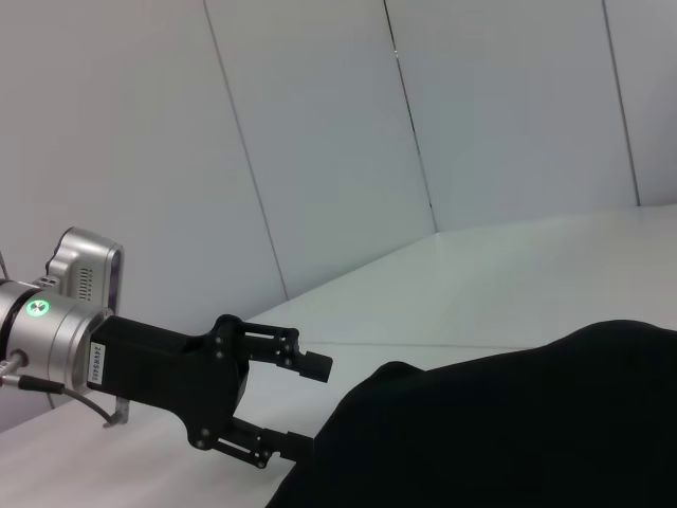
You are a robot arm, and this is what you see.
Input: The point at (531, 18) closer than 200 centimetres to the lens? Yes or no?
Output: yes
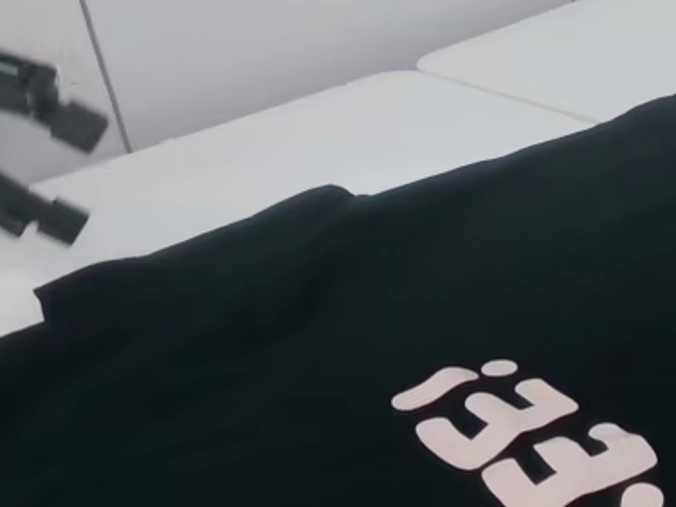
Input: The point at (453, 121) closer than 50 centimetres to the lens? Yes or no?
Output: no
